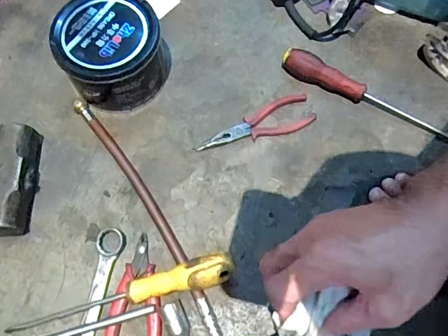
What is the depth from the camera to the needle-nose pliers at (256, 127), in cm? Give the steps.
Edge pixels: (195, 150), (315, 114)
Real span across the line of sight ≈ 15.9 cm
Apparent span = √((315 - 195)² + (150 - 114)²) = 125 px
Focal length ≈ 410 px
Depth = focal length × real span / apparent span = 410 × 15.9 / 125 = 52.2 cm
